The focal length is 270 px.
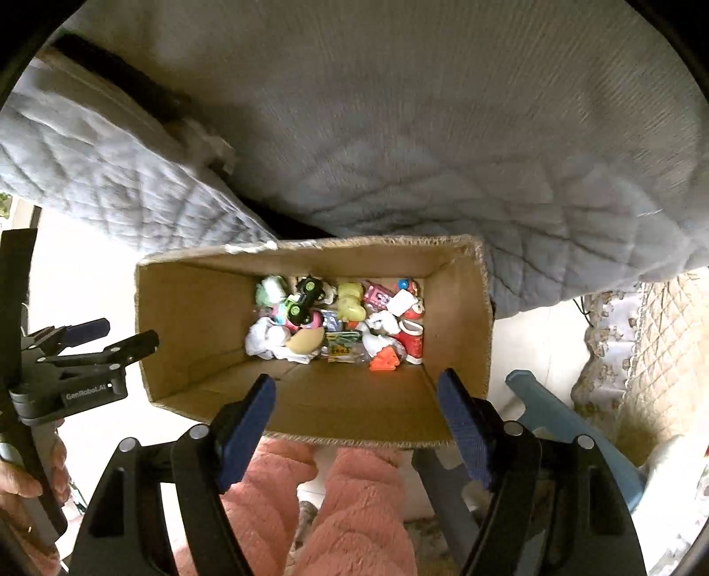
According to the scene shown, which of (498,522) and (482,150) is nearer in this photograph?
(498,522)

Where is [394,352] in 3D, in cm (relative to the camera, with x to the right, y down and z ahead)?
(7.0, 8.6, 50.8)

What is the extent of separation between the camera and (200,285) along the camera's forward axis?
38.5 centimetres

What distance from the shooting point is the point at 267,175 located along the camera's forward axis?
0.159 m

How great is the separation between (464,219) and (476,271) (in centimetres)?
5.3

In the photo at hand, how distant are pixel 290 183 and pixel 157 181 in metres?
0.114

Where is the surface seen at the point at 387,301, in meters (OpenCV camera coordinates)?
(0.059, -0.012, 0.528)

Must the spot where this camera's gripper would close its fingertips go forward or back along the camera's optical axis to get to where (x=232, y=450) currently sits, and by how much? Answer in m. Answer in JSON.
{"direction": "back", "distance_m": 0.061}

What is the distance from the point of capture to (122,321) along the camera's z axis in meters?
0.676

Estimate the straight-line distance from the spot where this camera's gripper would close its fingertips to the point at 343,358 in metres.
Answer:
0.423

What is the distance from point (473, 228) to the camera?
207 mm

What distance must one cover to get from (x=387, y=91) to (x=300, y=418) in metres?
0.307

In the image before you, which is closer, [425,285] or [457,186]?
[457,186]

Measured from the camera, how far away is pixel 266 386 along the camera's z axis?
10.0 centimetres

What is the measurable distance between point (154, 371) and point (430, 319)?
0.434 metres

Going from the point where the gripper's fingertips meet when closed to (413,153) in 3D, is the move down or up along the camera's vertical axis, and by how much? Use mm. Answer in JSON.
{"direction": "up", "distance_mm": 116}

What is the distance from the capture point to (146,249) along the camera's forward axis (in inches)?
13.49

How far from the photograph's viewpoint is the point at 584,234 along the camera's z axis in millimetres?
135

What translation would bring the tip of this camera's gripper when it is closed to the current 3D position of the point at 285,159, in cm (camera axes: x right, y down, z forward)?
(-4.2, -12.2, 0.9)

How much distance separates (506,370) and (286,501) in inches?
21.63

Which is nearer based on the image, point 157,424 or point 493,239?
point 493,239

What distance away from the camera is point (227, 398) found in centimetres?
33.3

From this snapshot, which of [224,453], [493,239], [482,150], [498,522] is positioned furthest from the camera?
[493,239]

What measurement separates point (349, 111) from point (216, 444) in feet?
0.435

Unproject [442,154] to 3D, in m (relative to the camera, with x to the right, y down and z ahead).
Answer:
(0.043, -0.077, 0.118)

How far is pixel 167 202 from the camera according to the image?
0.659ft

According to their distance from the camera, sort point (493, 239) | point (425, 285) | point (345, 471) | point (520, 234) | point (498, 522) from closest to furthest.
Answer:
point (498, 522) < point (520, 234) < point (493, 239) < point (345, 471) < point (425, 285)
